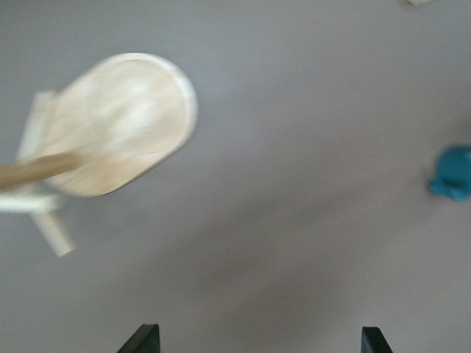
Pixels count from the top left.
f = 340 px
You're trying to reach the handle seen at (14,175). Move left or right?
Left.
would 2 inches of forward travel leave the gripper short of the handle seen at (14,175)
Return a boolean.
True
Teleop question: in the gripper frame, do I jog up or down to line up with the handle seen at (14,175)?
Up.
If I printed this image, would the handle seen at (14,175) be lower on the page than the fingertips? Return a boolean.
False.
